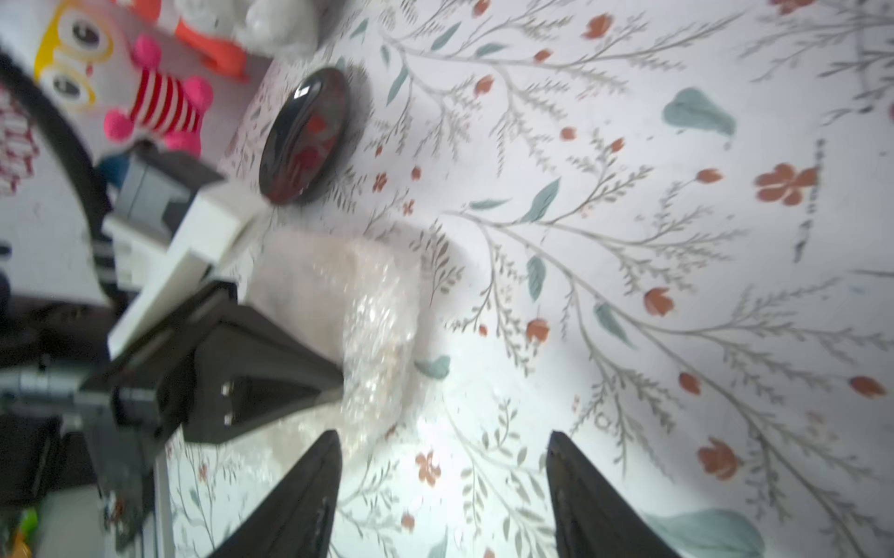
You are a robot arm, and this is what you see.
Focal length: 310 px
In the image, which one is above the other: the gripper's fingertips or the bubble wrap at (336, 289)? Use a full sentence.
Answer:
The bubble wrap at (336, 289) appears above the gripper's fingertips in the image.
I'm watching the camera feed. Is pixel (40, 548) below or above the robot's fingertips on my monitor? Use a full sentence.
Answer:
Pixel (40, 548) appears below the robot's fingertips in the image.
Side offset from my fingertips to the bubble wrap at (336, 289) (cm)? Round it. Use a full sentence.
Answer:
Relative to the jaws, the side-to-side position of the bubble wrap at (336, 289) is 7 centimeters left.
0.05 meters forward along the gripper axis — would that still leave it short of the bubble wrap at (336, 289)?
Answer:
Yes
